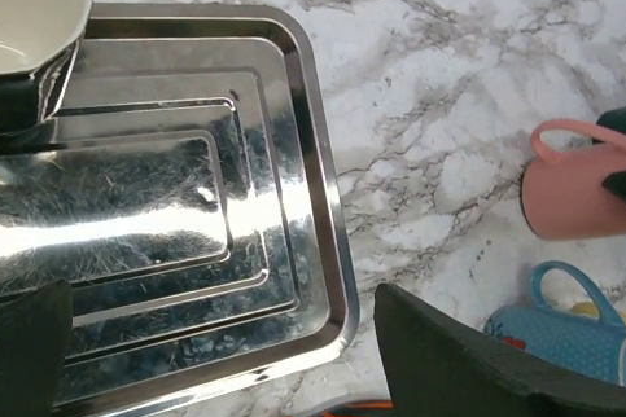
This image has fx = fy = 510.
Q: With respect to the pink mug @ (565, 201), does a leftward slide of the gripper in the camera image move it away from it or toward it?
a) away from it b) toward it
A: a
Q: Splitting the image down the middle, would the right piece hold more or less of the shiny metal tray @ (176, 194) than the left piece?
a) more b) less
A: b
Q: Compared with the left side of the image, does the right side show less or more of the pink mug?
a) more b) less
A: a
